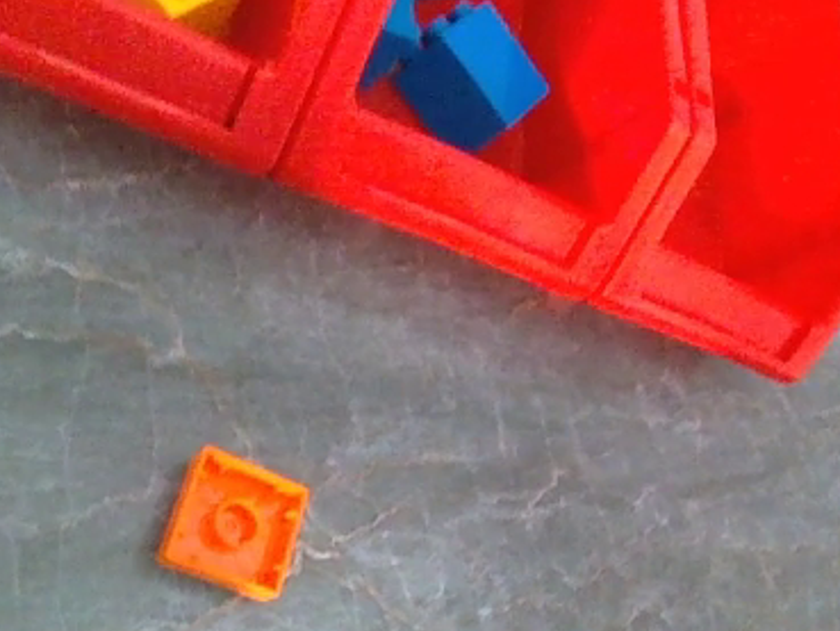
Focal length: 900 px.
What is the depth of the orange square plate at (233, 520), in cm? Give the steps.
Physical size ≈ 3.4 cm
Edges: (213, 583), (258, 468)
Size in the image = sqrt((258 - 213)^2 + (583 - 468)^2) = 123 px
Depth = focal length * physical size / size in the image = 900 * 3.4 / 123 = 24.9 cm
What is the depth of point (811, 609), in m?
0.399
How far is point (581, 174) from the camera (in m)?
0.323
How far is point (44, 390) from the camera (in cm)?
22.8
